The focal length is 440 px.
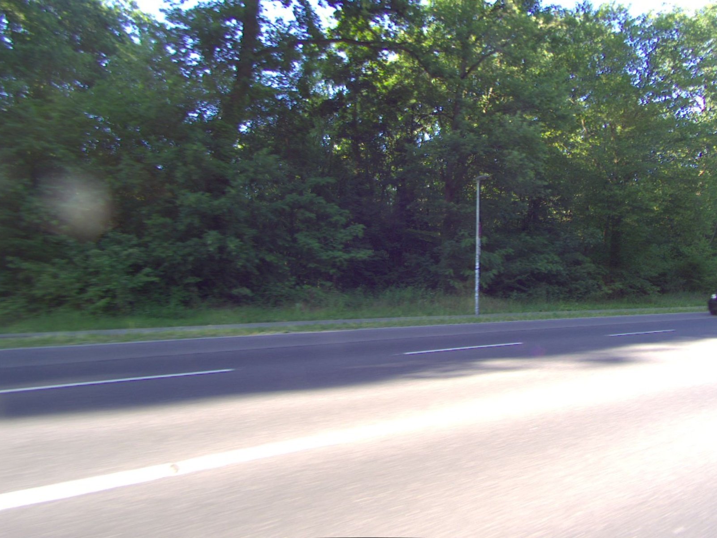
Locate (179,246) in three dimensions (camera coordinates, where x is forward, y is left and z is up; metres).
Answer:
(14.00, 5.58, 0.68)

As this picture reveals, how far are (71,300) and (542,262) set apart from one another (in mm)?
19650

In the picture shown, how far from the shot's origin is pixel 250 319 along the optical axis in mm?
11402

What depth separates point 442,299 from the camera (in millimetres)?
18876

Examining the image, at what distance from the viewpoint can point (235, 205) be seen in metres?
14.6

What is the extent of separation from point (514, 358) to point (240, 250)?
9754mm

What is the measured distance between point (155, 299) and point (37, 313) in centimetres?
301

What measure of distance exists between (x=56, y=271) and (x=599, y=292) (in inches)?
990

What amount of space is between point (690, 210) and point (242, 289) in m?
23.5

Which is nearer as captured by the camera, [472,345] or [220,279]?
[472,345]

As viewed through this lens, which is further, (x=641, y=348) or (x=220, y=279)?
(x=220, y=279)

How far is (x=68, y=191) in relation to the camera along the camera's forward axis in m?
16.5

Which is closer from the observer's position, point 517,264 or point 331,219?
point 331,219

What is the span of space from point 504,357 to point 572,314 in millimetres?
8284

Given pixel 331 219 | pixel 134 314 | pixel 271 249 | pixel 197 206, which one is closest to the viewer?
pixel 134 314

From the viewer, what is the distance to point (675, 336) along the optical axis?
996cm

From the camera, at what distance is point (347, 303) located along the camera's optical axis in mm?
16857

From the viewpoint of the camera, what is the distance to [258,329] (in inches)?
399

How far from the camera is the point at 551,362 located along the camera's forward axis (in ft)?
22.8

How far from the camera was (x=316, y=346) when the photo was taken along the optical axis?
25.9ft

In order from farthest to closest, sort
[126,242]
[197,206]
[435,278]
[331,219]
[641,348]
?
[435,278]
[331,219]
[126,242]
[197,206]
[641,348]

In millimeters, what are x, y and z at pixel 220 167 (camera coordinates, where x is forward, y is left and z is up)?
(15469, 4786, 3386)

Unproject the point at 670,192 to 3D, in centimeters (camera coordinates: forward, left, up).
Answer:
(2237, -1615, 383)
